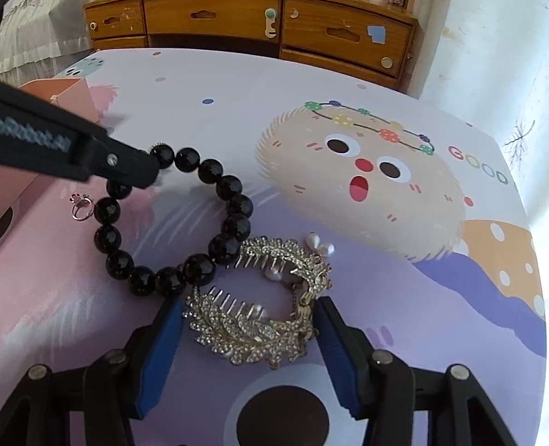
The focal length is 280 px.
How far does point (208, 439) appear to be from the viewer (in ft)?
0.30

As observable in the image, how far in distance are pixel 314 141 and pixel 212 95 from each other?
0.382ft

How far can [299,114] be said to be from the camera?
0.789ft

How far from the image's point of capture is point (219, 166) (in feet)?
0.54

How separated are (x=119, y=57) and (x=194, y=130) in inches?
11.42

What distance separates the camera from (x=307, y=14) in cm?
58.4

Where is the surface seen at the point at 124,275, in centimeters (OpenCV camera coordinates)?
(-7.4, 2.6, 12.4)

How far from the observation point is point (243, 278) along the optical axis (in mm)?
140

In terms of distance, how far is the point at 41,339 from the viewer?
10.3cm

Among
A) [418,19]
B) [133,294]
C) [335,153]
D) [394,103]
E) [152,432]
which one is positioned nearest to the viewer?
[152,432]

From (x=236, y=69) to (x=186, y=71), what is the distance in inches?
2.36

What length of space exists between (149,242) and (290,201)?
89 mm

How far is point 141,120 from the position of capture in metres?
0.22

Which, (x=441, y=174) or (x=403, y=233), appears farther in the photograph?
(x=441, y=174)

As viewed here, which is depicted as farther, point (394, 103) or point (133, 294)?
point (394, 103)

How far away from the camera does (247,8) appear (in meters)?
0.61

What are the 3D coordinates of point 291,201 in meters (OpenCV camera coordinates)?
(0.011, -0.013, 0.175)

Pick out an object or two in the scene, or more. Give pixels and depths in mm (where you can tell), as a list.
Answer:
- gold comb [261, 326]: 121 mm
- small ring [82, 206]
- printed cloth [408, 326]: 131 mm
